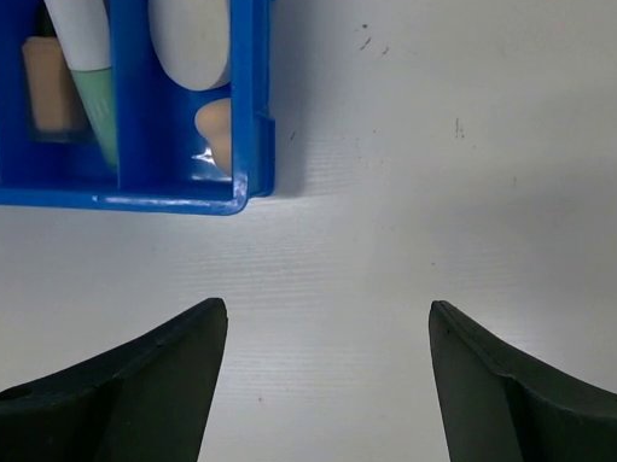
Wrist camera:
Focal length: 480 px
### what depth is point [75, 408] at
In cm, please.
I'd say 7.0 centimetres.

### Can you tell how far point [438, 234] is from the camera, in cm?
Point [438, 234] sits about 33.8 centimetres away.

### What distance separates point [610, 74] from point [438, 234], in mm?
I'd say 155 millimetres.

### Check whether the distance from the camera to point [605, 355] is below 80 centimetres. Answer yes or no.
Yes

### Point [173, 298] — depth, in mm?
Estimated at 382 millimetres.

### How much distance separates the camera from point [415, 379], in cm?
Somewhere near 35.8 centimetres.

